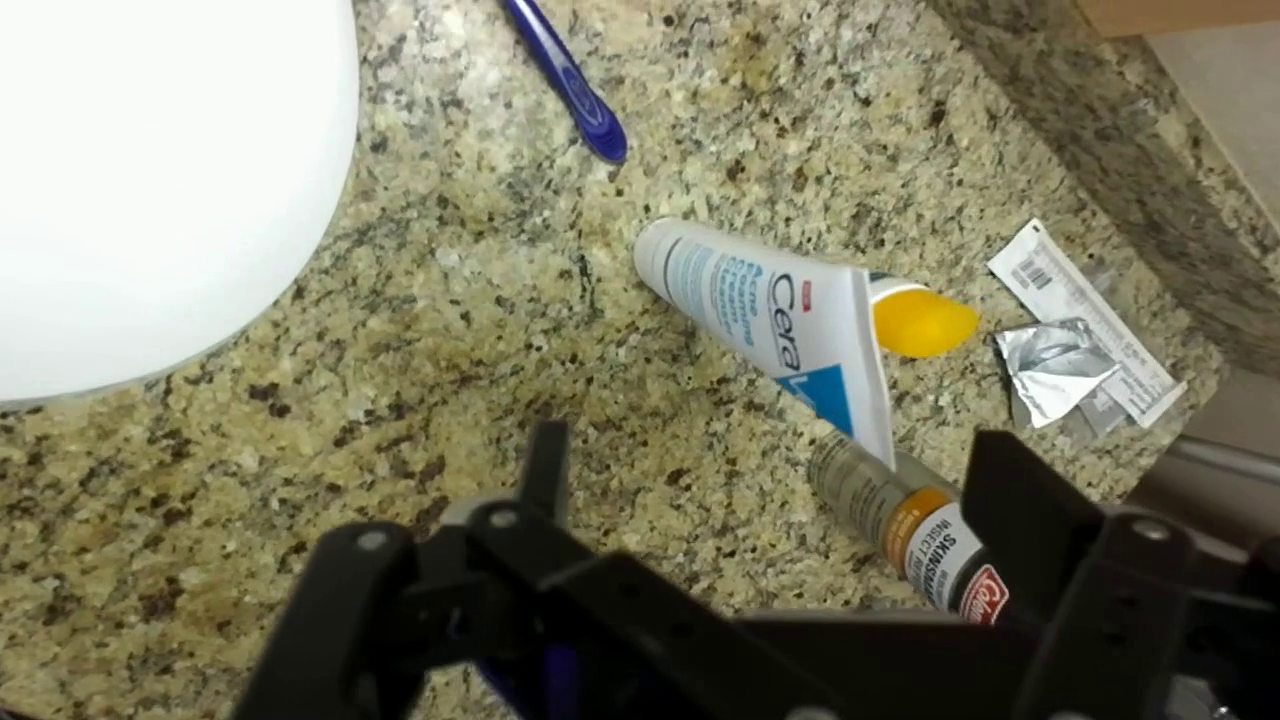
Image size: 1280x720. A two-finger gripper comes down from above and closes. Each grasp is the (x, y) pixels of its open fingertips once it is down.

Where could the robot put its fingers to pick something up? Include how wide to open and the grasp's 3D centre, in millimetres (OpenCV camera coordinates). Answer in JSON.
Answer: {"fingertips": [[788, 223], [843, 453]], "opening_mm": 77, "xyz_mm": [53, -5, 218]}

